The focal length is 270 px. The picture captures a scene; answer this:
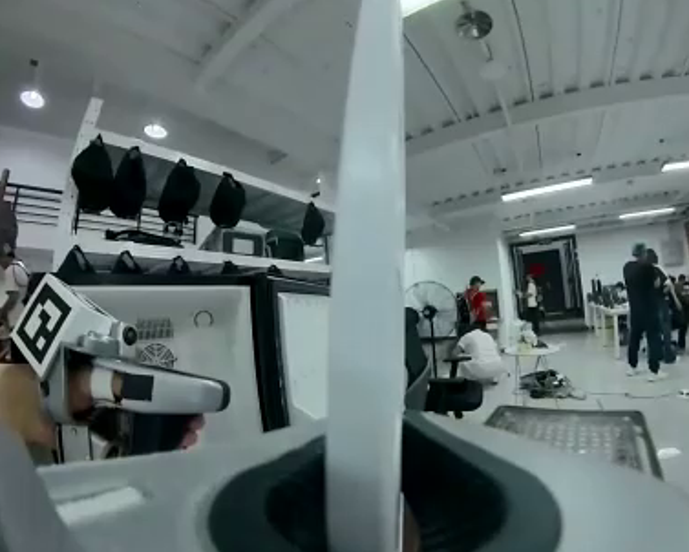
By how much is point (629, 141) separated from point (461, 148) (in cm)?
215.1

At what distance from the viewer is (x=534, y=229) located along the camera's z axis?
12.517ft

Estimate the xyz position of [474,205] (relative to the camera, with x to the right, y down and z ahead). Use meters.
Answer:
(1.945, -1.086, 3.794)

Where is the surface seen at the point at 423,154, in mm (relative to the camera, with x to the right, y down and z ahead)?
(802, -1299, 2685)

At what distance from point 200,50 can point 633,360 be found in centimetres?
492.9

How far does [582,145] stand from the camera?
7.579 ft

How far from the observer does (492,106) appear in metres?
2.049

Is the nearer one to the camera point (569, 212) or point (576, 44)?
point (576, 44)

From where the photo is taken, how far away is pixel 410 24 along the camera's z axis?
4.419 feet

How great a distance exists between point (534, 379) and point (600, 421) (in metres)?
2.184

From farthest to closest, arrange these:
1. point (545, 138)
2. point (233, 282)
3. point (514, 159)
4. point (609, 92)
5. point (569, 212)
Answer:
point (569, 212)
point (514, 159)
point (545, 138)
point (609, 92)
point (233, 282)

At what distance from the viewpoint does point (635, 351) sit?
197.7cm

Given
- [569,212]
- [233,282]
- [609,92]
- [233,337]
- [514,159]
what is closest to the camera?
[233,282]

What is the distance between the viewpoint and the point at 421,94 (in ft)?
6.585

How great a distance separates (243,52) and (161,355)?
197.4 centimetres

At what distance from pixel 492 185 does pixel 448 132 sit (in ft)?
5.465

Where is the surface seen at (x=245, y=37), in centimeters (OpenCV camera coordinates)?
(-62.9, -137.4, 130.1)

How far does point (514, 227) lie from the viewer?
3910 millimetres

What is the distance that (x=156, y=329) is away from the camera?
61.1 cm

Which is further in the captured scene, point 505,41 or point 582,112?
point 582,112

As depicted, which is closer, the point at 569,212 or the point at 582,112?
the point at 582,112

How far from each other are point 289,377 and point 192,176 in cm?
96.2

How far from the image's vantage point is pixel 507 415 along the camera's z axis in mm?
942
